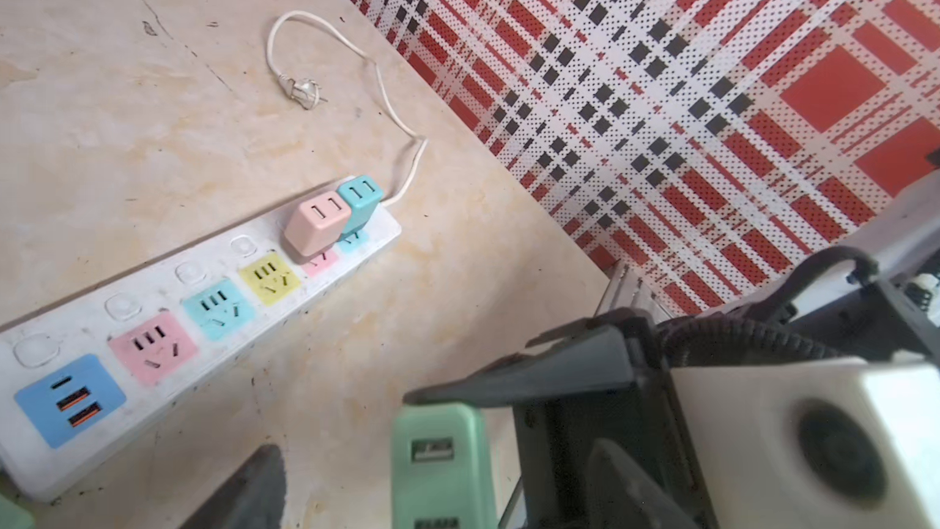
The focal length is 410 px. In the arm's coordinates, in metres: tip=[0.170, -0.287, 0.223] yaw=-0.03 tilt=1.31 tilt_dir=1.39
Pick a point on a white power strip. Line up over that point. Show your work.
White power strip: pixel (82, 327)
Where the gripper would land: (381, 506)
Offset right in the picture ~ -0.124 m
Offset up in the picture ~ 0.102 m
Picture right, in the arm's axes = (cos(yaw), sin(yaw)) = (cos(-0.03), sin(-0.03)) = (1.000, -0.030)
Picture up, in the arm's axes = (-sin(yaw), cos(yaw)) = (0.030, 1.000)
Move = offset right * picture right + offset up * picture up = -0.124 * (1.000, -0.030) + 0.102 * (0.030, 1.000) = (-0.121, 0.106) m
Goal = tip + move = (0.170, -0.287) + (-0.121, 0.106) = (0.049, -0.181) m
Distance to move = sqrt((-0.121)**2 + 0.106**2) = 0.161 m
Already lined up (within 0.02 m)? 0.161 >= 0.02, so no
